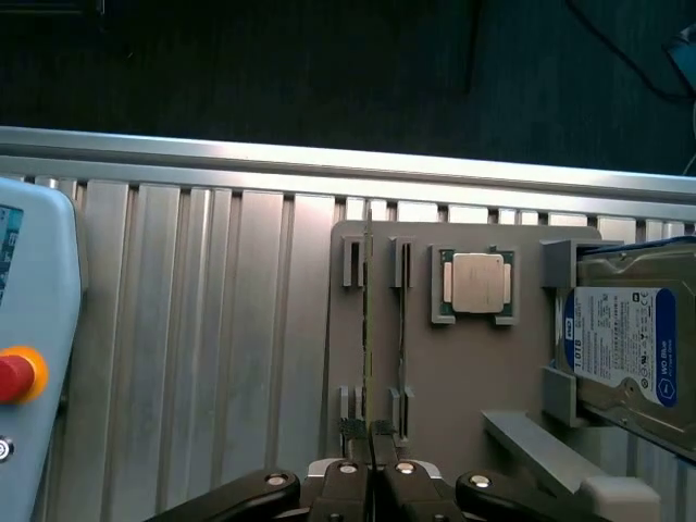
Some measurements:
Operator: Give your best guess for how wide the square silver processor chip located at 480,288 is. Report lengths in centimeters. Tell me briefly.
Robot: Somewhere near 4.1 cm.
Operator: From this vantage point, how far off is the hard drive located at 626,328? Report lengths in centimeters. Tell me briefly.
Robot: Somewhere near 23.8 cm.
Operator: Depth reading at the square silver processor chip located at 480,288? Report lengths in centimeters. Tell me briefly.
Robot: Maybe 30.7 cm.
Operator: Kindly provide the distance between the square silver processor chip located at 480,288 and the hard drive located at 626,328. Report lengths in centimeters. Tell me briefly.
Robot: Around 9.5 cm.
